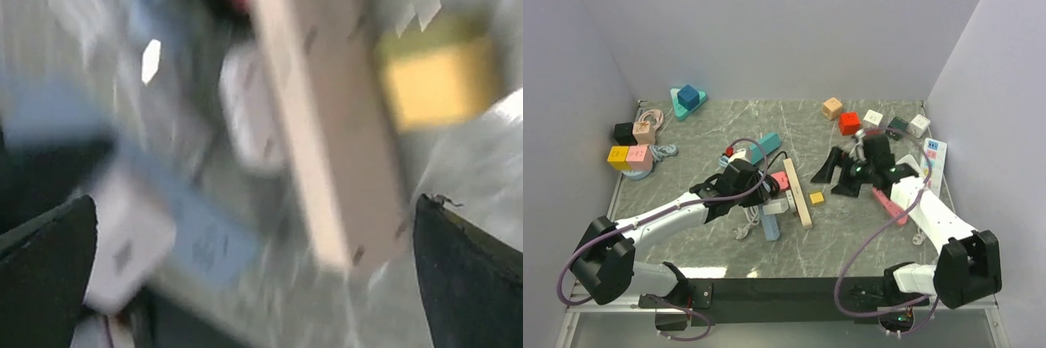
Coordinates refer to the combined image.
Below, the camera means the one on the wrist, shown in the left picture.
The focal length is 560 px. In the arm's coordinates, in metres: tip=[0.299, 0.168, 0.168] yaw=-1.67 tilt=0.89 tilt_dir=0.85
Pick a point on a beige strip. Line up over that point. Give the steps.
Beige strip: at (304, 30)
Going straight down, the gripper lands at: (506, 87)
Gap right in the image ~ -0.088 m
Gap up in the image ~ 0.017 m
Image right, in the arm's axes = (cos(yaw), sin(yaw)) = (cos(-1.67), sin(-1.67)) = (-0.099, -0.995)
Image up, in the arm's axes = (-sin(yaw), cos(yaw)) = (0.995, -0.099)
Move = gap right * image right + gap up * image up = -0.088 * (-0.099, -0.995) + 0.017 * (0.995, -0.099) = (0.026, 0.086) m
New position = tip + move = (0.299, 0.168) + (0.026, 0.086) = (0.325, 0.254) m
Distance to move = sqrt(0.026**2 + 0.086**2) = 0.090 m
Lined up before moving (within 0.02 m)? 0.090 >= 0.02, so no
